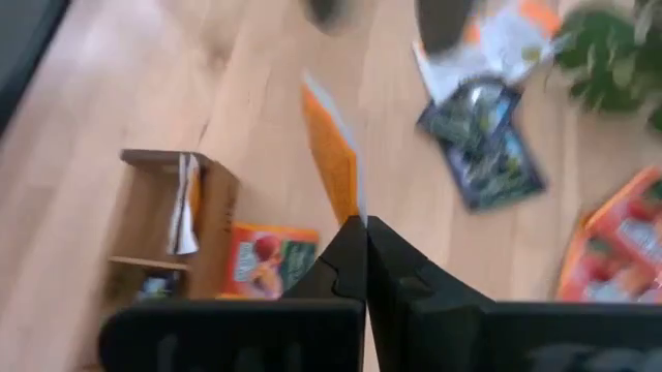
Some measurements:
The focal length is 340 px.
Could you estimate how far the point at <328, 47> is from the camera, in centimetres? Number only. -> 34.1
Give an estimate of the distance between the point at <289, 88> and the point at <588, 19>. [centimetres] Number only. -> 25.1
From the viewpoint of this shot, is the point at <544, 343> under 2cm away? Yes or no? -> no
